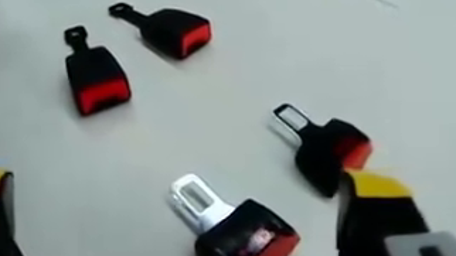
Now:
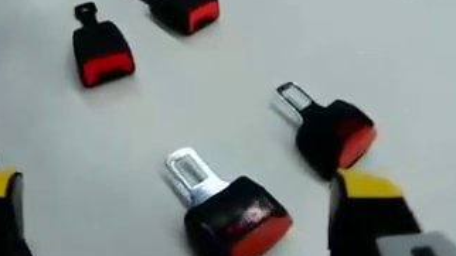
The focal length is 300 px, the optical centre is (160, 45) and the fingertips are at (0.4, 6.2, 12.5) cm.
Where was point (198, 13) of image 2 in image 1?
[191, 37]
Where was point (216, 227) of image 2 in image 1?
[228, 251]
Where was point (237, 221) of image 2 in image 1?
[247, 243]
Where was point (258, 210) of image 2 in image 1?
[267, 231]
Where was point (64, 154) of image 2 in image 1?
[65, 184]
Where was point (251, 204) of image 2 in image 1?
[259, 226]
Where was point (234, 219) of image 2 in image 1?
[244, 242]
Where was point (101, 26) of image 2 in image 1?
[93, 51]
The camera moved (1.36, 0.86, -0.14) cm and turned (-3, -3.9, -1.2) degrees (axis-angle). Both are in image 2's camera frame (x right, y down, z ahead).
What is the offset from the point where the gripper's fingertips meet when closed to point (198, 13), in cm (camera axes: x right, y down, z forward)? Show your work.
In image 1: (191, 37)
Lens distortion: small
Corrected for the turn = (191, 37) rotated by (3, 3.9, 1.2) degrees = (212, 22)
Disparity in x = 212 - 198 = 14 px
Pixels from centre = 212 - 160 = 52 px
Depth = (focal length * move right - pixels from centre * move ahead) / disparity = (300 * 1.36 - 52 * (-0.14)) / 14 = (408 - (-7.28)) / 14 = 415.28 / 14 = 29.7 cm
Right of the camera = (x - centre x) * depth / focal length = (198 - 160) * 29.7 / 300 = 3.8 cm
Down from the camera = (y - centre y) * depth / focal length = (13 - 45) * 29.7 / 300 = -3.2 cm
From the fingertips = (right, down, depth) - fingertips = (3.8, -3.2, 29.7) - (0.4, 6.2, 12.5) = (3.4, -9.4, 17.2) cm
If I closed now, would that point be between the fingertips? no
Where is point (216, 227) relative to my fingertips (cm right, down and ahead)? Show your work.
In image 1: (228, 251)
Lens distortion: too large to triangulate
Depth ≈ 13.4 cm
Right of the camera ≈ 2.9 cm
Down from the camera ≈ 9.5 cm
From the fingertips = (right, down, depth) - fingertips = (2.9, 9.5, 13.4) - (0.4, 6.2, 12.5) = (2.5, 3.3, 0.9) cm
If I closed now, would that point be between the fingertips? no
